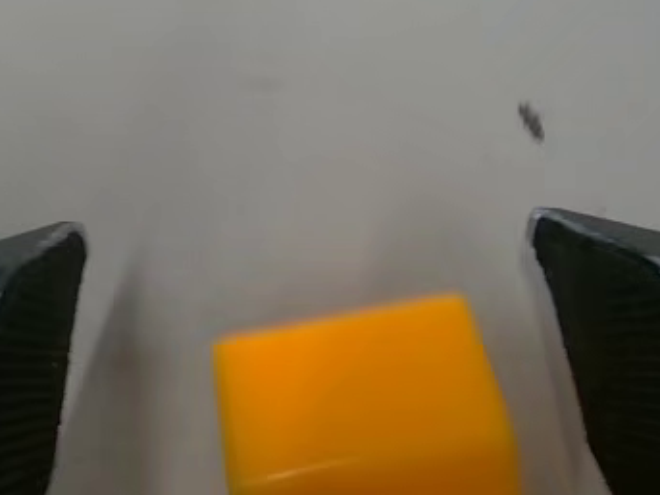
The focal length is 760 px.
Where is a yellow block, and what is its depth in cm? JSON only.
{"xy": [370, 436], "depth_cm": 8.3}
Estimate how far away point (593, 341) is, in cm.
9.0
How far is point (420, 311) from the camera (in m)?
0.091
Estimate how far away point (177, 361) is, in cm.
11.6
